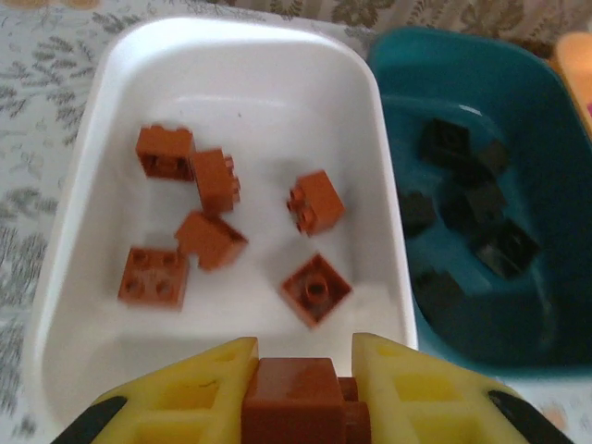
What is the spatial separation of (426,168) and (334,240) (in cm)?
10.8

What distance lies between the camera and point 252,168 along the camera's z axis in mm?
259

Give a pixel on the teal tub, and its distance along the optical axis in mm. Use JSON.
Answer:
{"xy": [556, 121], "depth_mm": 275}

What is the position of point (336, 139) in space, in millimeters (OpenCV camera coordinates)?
(28, -63, 273)

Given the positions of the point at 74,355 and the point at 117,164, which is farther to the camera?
the point at 117,164

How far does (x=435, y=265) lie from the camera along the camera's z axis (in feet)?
0.85

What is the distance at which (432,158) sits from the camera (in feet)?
0.93

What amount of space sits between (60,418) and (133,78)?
187mm

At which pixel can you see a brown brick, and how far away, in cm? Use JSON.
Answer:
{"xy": [298, 396], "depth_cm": 6.5}

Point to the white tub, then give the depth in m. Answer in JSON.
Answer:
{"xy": [230, 42], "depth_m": 0.238}

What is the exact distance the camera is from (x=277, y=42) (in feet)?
0.78

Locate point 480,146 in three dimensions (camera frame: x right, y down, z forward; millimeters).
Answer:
(159, -67, 315)

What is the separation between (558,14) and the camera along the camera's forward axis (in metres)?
0.37

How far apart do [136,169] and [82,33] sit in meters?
0.14

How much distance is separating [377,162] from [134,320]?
0.545 feet

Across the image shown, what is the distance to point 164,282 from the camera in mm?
199

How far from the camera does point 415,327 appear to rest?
171 millimetres

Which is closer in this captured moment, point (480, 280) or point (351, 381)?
point (351, 381)

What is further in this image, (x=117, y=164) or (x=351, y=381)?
(x=117, y=164)

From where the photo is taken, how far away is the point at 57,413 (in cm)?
13.2
